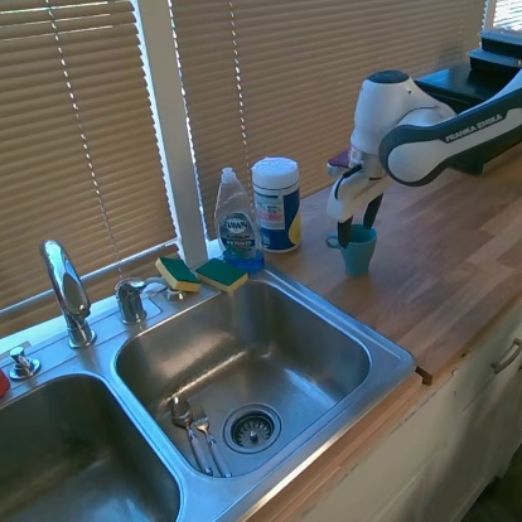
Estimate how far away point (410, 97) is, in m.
0.826
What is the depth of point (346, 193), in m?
0.889
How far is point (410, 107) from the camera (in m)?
0.835
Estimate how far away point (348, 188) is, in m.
0.888
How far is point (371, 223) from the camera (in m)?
1.067
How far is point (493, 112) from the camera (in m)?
0.696
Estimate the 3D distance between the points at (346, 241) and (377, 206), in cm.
10.5
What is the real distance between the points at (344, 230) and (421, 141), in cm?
29.2
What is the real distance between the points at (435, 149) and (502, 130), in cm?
9.5
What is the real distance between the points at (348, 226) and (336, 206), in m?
0.082
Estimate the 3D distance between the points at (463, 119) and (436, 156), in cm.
6.6
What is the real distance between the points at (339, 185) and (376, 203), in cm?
17.2
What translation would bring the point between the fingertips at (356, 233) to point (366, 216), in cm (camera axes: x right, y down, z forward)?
2.2, -3.7, 1.4
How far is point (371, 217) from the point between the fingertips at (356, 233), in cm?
4.7
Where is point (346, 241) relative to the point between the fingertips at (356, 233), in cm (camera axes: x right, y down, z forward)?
-2.3, 1.4, -4.7
